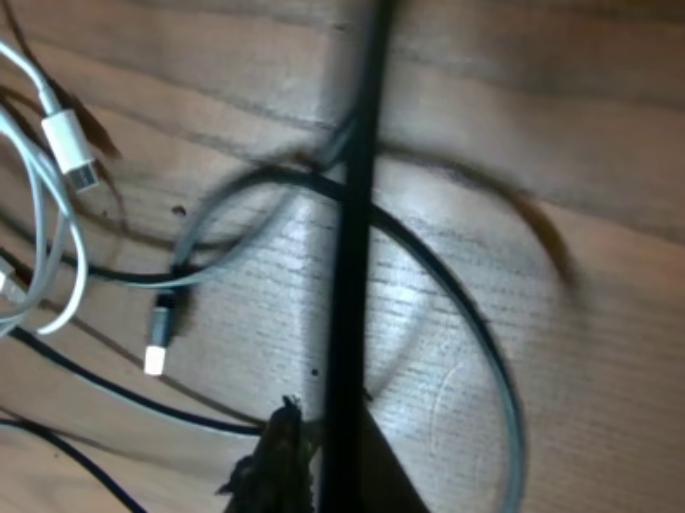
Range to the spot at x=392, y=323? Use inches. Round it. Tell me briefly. Approximately 7 in.
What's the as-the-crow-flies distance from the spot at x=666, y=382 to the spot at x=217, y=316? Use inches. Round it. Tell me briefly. Roughly 5 in in a straight line.
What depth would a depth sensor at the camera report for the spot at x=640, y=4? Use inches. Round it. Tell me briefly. Maybe 4 in.
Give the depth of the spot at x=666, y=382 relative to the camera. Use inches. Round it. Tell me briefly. Close to 6 in.
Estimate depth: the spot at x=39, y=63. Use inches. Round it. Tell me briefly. The depth is 6 in.
